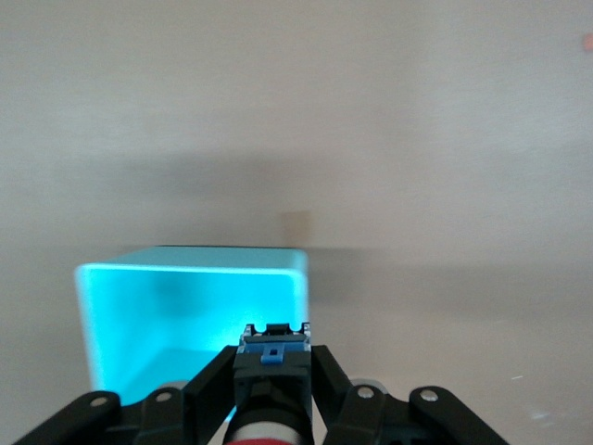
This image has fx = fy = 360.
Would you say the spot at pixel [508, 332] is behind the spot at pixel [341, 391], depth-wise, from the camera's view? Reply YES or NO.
YES.
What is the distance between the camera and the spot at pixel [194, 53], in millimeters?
257mm.
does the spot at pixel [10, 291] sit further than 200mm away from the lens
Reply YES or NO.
YES.
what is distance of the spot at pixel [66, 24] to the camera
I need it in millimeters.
263mm.
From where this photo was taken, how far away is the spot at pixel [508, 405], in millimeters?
288mm.
